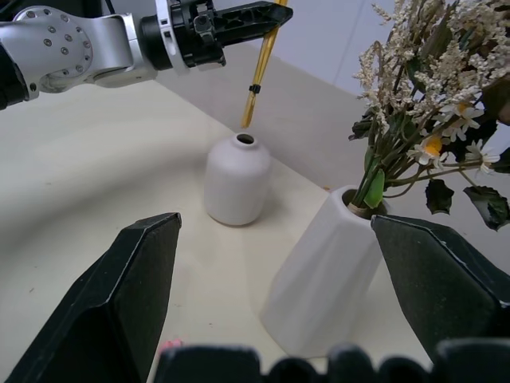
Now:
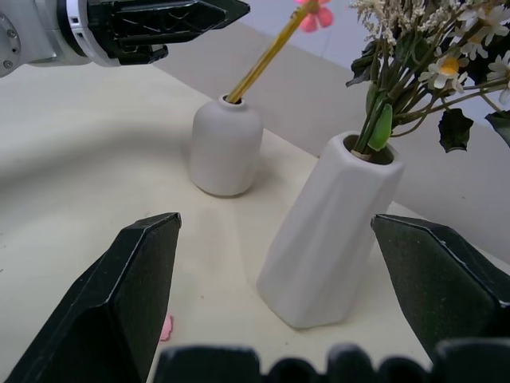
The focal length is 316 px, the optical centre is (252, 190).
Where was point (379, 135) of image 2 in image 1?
[373, 195]
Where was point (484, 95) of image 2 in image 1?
[462, 171]
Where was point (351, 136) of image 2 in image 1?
[349, 191]
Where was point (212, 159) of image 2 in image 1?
[224, 192]
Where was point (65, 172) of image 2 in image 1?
[89, 197]
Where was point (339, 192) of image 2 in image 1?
[336, 242]
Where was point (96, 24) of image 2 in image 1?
moved
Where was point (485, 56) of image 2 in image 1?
[464, 139]
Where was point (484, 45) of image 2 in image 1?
[462, 131]
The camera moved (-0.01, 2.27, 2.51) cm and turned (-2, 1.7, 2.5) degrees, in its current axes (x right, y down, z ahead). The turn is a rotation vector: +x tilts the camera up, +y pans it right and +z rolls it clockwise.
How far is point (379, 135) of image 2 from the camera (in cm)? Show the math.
Match in image 1: (373, 195)
Lens distortion: small
With the camera's turn undone = (373, 195) rotated by (2, -1.7, -2.5) degrees = (362, 179)
Parallax in y = 179 - 135 = 44 px
Pixels from centre = 179 - 190 = -11 px
Depth = (focal length × move down - pixels from centre × move ahead) / parallax = (316 × 2.27 - (-11) × 2.51) / 44 = (717.32 - (-27.61)) / 44 = 744.93 / 44 = 16.9 cm
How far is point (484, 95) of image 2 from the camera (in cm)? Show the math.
Match in image 1: (462, 171)
Lens distortion: small
With the camera's turn undone = (462, 171) rotated by (2, -1.7, -2.5) degrees = (448, 152)
Parallax in y = 152 - 95 = 57 px
Pixels from centre = 152 - 190 = -38 px
Depth = (focal length × move down - pixels from centre × move ahead) / parallax = (316 × 2.27 - (-38) × 2.51) / 57 = (717.32 - (-95.38)) / 57 = 812.7 / 57 = 14.3 cm
